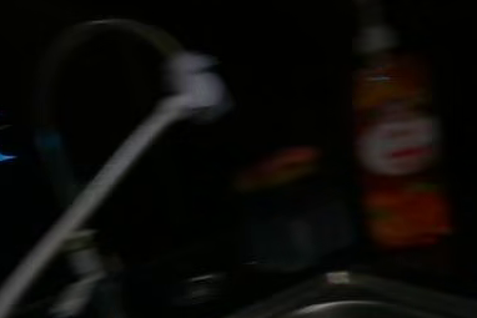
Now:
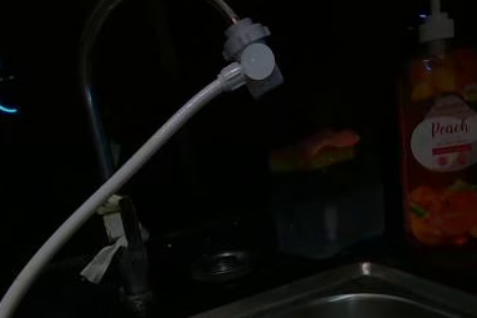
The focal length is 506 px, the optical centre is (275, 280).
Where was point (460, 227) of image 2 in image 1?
[425, 227]
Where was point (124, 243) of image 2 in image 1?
[101, 277]
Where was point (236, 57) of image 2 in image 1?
[182, 89]
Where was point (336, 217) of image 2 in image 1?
[305, 230]
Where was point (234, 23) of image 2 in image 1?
[174, 56]
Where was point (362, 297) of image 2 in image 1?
[340, 305]
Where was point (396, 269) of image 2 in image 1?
[368, 275]
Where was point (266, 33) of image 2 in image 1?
[214, 62]
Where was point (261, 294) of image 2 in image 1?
[239, 312]
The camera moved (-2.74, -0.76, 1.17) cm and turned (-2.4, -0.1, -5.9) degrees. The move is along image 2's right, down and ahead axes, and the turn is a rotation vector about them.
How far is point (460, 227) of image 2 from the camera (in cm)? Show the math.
In image 1: (425, 227)
Lens distortion: small
With the camera's turn undone = (425, 227) rotated by (2.4, 0.1, 5.9) degrees = (432, 221)
Shift in x = 432 − 460 = -28 px
Pixels from centre = 432 − 275 = 157 px
Depth = (focal length × move right − pixels from centre × move ahead) / shift = (506 × (-2.74) − 157 × 1.17) / (-28) = (-1386.44 − 183.69) / (-28) = -1570.13 / (-28) = 56.1 cm
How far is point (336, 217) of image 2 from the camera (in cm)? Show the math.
In image 1: (305, 230)
Lens distortion: small
With the camera's turn undone = (305, 230) rotated by (2.4, 0.1, 5.9) degrees = (312, 212)
Shift in x = 312 − 336 = -24 px
Pixels from centre = 312 − 275 = 37 px
Depth = (focal length × move right − pixels from centre × move ahead) / shift = (506 × (-2.74) − 37 × 1.17) / (-24) = (-1386.44 − 43.29) / (-24) = -1429.73 / (-24) = 59.6 cm
